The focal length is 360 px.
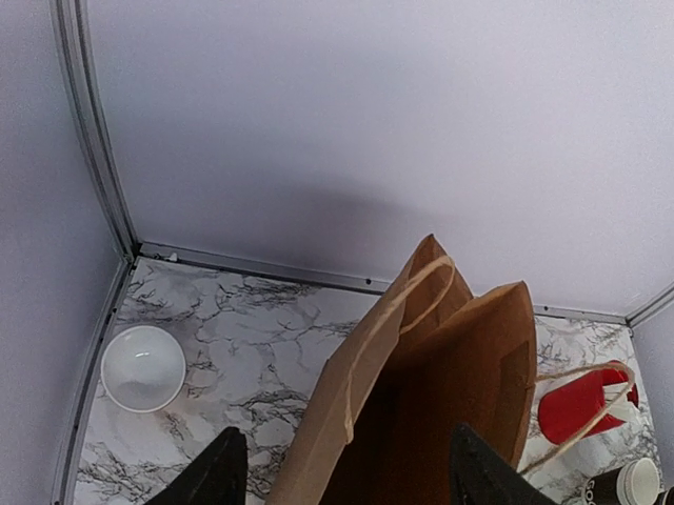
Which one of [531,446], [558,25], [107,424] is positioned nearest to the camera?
[558,25]

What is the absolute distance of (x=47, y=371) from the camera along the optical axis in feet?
1.12

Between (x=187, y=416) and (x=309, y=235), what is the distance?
0.32m

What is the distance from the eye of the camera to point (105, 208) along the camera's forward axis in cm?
46.8

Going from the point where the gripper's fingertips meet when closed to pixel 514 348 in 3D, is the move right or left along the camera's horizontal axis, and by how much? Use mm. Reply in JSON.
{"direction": "right", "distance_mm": 135}

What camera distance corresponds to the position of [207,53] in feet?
1.04

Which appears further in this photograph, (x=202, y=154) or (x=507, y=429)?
(x=202, y=154)

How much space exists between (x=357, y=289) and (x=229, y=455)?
531mm

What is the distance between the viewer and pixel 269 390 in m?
0.47

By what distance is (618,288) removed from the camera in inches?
25.05

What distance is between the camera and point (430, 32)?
29.5cm

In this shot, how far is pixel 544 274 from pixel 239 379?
1.839 ft

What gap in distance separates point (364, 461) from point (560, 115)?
0.50m

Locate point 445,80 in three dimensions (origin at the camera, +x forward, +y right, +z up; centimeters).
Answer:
(33.6, 10.9, 19.1)

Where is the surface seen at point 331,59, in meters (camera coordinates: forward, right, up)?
(0.326, -0.013, 0.205)

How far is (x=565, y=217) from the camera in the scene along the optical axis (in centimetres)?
48.1

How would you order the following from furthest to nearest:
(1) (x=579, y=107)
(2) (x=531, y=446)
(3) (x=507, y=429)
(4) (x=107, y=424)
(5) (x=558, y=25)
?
(2) (x=531, y=446) > (4) (x=107, y=424) > (1) (x=579, y=107) > (5) (x=558, y=25) > (3) (x=507, y=429)

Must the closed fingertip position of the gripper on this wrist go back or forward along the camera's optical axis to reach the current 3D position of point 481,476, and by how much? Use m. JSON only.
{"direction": "back", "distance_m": 0.027}

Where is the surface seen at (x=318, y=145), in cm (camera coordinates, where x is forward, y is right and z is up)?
(41.4, -3.0, 13.7)

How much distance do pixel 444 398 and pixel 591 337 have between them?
0.56 m

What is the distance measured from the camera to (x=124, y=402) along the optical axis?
36.5cm

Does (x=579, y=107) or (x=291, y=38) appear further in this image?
(x=579, y=107)

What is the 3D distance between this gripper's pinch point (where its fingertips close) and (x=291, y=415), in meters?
0.40

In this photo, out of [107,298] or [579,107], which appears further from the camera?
[107,298]

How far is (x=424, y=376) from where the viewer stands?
1.323 ft

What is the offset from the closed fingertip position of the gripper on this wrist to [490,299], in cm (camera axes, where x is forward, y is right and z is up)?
(18.3, 12.0, 2.0)

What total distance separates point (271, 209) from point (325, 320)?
191 mm
